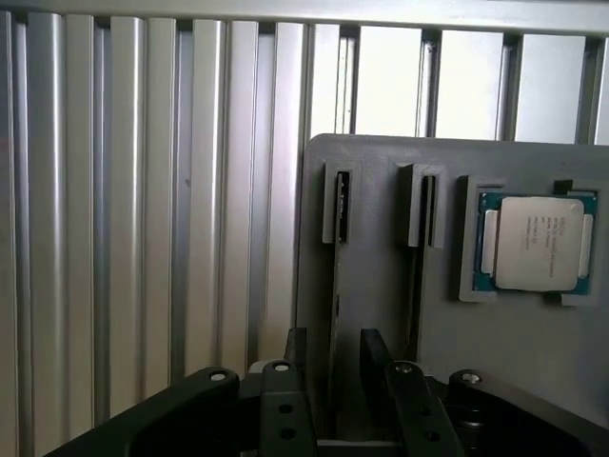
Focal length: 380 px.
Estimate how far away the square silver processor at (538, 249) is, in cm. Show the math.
Actual span ≈ 4.2 cm
Edge pixels: (537, 291), (541, 197)
Span in the image = √((541 − 537)² + (291 − 197)²) = 94 px
Depth = focal length × actual span / span in the image = 380 × 4.2 / 94 = 17.0 cm
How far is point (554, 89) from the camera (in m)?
0.18
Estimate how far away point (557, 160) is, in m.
0.18
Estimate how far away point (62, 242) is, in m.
0.19
